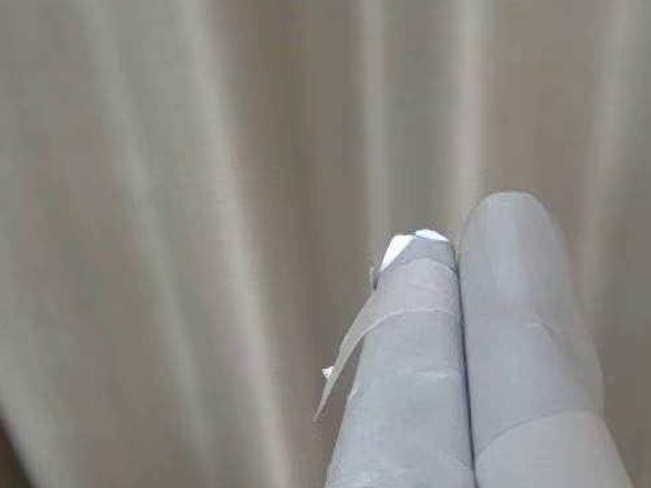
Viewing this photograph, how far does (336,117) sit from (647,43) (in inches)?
7.88

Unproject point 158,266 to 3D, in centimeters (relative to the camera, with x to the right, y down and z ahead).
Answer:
(-12.8, 1.9, 66.7)

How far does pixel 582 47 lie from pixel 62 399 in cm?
47.5

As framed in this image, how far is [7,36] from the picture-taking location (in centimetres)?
54.5

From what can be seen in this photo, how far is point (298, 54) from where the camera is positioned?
536mm

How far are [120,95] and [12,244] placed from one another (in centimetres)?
13.0

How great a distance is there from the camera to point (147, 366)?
2.351 feet

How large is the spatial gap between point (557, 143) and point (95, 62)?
0.31 metres

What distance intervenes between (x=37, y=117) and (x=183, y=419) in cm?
30.7

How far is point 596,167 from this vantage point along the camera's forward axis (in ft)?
1.86

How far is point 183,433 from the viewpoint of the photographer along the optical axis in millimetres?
770

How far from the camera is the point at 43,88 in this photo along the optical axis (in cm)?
57.1

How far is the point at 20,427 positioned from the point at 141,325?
0.13 meters

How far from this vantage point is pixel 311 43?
1.755ft

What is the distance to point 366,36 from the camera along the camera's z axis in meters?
0.54

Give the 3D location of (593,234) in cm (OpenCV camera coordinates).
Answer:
(19.3, -0.7, 59.6)

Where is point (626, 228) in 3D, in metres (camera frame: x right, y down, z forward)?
(0.210, -0.010, 0.578)

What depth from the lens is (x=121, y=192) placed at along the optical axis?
628 mm
